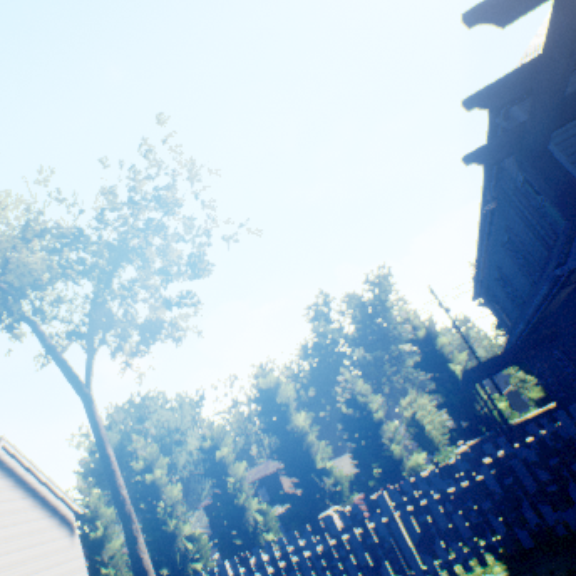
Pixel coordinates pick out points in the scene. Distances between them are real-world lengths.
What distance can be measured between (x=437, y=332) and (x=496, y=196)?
22.2m

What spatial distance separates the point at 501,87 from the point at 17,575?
30.7m

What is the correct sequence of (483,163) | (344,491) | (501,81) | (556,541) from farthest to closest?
1. (344,491)
2. (556,541)
3. (483,163)
4. (501,81)

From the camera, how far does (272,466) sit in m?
69.0

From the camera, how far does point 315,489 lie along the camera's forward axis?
37.7 m

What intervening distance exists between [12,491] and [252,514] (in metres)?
16.3

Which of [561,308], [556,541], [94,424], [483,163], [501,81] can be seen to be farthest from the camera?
[94,424]

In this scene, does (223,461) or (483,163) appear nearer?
(483,163)

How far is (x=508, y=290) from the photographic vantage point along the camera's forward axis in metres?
23.9

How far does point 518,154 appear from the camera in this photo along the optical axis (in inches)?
154

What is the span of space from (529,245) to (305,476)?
2515cm

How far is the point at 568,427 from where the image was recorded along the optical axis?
8047 millimetres

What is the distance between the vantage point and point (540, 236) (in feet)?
52.4

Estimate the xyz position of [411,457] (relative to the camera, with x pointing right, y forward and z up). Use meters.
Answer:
(7.12, 36.71, -10.14)

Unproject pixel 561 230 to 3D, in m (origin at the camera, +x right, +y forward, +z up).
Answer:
(6.33, 13.91, 1.53)

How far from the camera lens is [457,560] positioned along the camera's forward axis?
8.05 m

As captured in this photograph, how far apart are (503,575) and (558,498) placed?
121 centimetres

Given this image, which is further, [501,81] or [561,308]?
[561,308]

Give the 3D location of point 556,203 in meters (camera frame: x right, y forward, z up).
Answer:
(1.74, 3.86, 0.60)

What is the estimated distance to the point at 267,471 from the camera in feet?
221

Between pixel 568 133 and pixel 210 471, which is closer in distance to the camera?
pixel 568 133

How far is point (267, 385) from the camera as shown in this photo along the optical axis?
38.9m

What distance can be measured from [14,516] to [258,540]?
52.5ft
